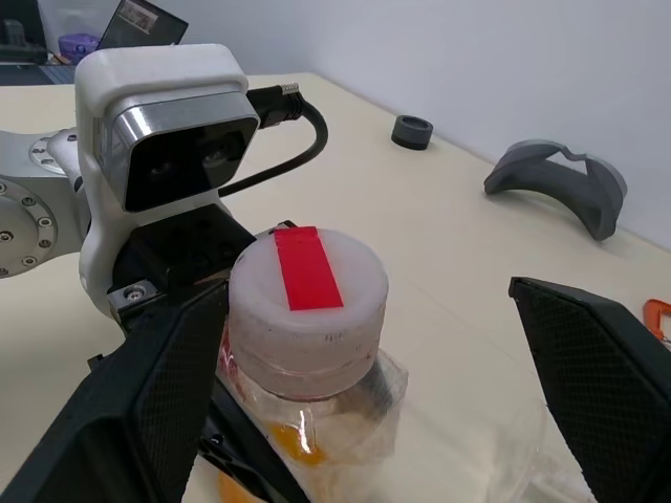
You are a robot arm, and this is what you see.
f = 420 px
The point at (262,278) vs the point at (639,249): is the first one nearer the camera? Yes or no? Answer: yes
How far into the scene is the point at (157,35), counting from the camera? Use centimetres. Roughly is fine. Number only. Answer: 91
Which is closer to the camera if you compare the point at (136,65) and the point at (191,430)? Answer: point at (191,430)
